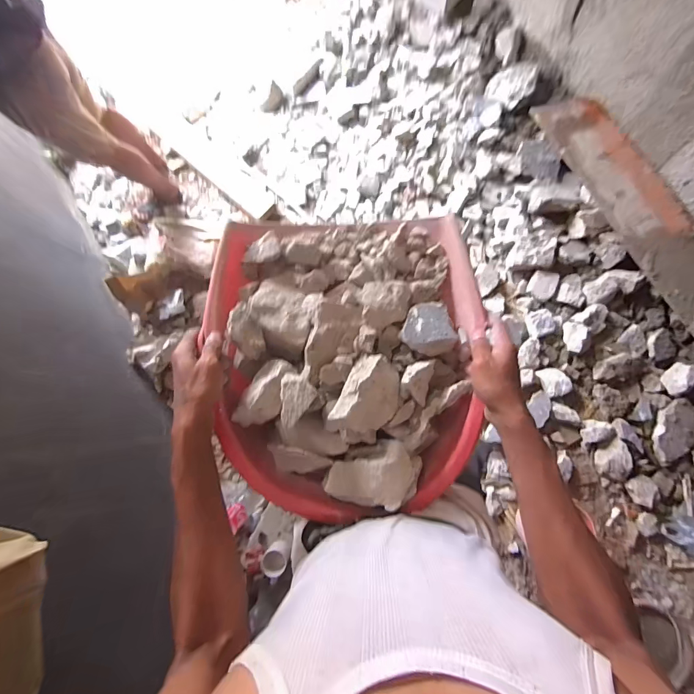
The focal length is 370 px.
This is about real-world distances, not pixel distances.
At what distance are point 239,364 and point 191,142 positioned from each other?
1.699 metres

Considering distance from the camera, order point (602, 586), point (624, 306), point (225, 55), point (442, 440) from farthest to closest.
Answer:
point (225, 55)
point (624, 306)
point (442, 440)
point (602, 586)

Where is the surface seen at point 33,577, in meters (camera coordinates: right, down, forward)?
(-0.505, 0.371, 0.593)

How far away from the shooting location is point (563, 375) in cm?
138.9

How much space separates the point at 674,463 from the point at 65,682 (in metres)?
1.979

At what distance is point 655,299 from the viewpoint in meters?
1.440

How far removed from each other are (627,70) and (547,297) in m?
0.905

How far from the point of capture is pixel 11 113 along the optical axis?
1041 mm

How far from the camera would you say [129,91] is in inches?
72.00

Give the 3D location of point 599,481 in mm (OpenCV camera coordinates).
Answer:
(925, 493, 1347)

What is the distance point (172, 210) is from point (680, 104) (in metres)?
2.022

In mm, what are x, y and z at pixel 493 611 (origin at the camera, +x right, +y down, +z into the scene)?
(110, 198, 275)

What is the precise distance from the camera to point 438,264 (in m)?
0.555

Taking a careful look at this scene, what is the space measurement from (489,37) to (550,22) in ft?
0.844

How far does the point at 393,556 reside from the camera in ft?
1.197

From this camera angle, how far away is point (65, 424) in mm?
910

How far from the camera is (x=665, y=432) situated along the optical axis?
1.371 meters

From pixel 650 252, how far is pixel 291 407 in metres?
1.651

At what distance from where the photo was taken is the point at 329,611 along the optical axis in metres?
0.294

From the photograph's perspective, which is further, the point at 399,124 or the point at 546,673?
the point at 399,124

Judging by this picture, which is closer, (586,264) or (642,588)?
(642,588)

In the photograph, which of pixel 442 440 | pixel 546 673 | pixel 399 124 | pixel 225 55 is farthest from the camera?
pixel 225 55

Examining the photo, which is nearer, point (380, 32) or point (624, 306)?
point (624, 306)
